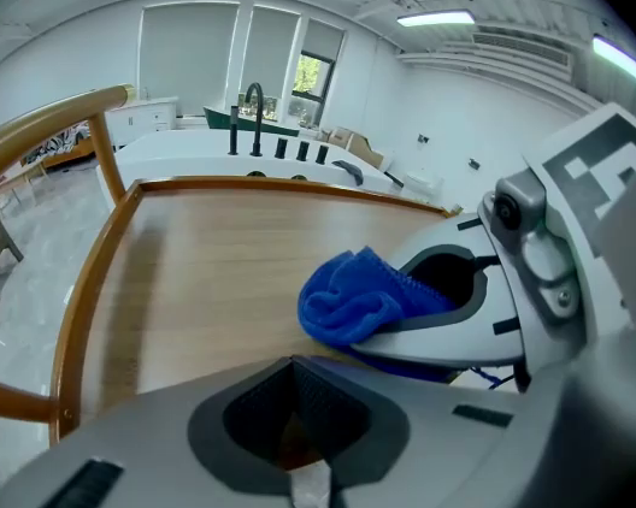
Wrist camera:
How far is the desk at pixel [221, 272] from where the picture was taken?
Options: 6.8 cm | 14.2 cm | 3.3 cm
14.2 cm
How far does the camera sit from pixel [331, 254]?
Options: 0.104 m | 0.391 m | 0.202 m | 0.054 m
0.202 m
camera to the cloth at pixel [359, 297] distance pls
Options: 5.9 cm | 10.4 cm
10.4 cm
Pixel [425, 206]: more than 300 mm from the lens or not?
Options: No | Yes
Yes
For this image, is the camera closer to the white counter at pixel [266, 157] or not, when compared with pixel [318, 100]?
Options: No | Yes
Yes
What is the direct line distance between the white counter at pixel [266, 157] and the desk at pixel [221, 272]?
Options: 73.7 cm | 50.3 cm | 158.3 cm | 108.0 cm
73.7 cm
